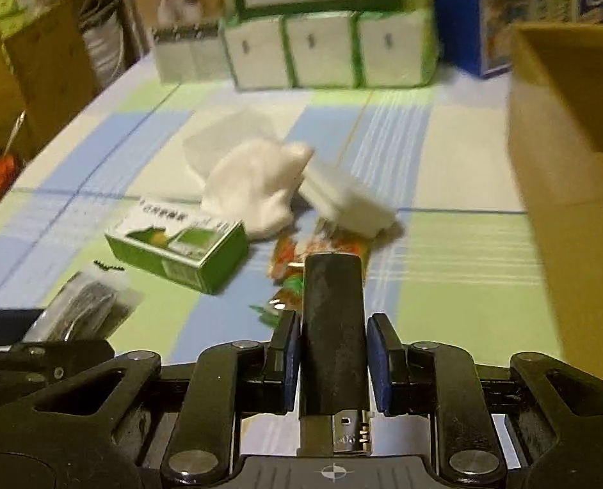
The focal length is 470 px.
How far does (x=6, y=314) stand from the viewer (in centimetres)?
20.7

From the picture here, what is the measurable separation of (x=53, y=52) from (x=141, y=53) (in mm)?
496

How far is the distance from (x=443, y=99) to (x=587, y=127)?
17.8 cm

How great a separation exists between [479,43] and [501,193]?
0.23 m

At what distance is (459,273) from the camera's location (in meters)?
0.33

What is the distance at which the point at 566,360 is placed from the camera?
0.25 m

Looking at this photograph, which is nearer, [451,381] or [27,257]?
[451,381]

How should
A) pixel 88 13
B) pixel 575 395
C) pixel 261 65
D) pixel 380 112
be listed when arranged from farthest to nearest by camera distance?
pixel 88 13
pixel 261 65
pixel 380 112
pixel 575 395

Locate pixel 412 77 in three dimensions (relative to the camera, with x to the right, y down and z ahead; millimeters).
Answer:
(128, -193, 525)

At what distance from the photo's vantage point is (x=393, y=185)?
415 millimetres

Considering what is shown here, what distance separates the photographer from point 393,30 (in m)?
0.49

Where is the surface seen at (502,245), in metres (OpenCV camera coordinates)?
(0.151, 0.002, 0.341)

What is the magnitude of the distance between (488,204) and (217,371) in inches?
13.38

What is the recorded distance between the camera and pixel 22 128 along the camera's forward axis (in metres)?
1.12

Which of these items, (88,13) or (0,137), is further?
(88,13)

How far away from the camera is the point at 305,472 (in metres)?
0.06

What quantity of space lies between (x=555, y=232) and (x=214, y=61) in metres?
0.51

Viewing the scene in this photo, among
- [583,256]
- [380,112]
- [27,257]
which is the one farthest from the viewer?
[380,112]

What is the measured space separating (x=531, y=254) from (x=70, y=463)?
1.118ft

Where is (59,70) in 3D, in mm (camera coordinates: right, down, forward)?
(-732, -504, 1242)

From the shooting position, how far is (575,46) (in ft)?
1.07

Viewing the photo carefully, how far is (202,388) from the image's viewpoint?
8.1 cm

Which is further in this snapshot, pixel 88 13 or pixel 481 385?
pixel 88 13
